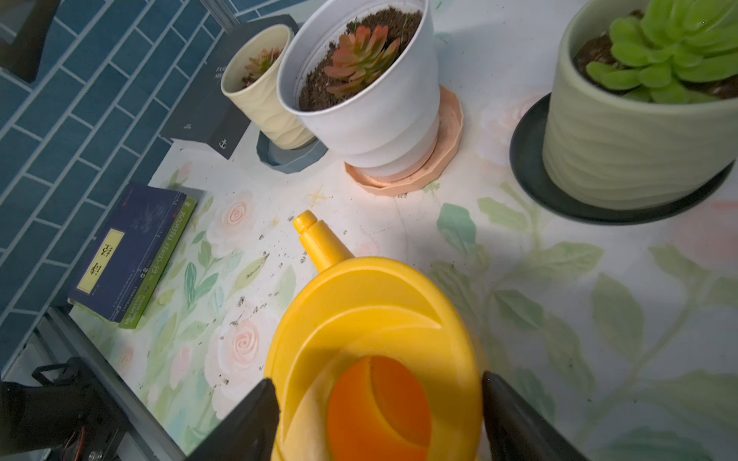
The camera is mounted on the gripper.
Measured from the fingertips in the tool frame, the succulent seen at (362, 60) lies 0.010 m left, 0.115 m up and 0.181 m forward.
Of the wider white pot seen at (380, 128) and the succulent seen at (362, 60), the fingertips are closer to the wider white pot.
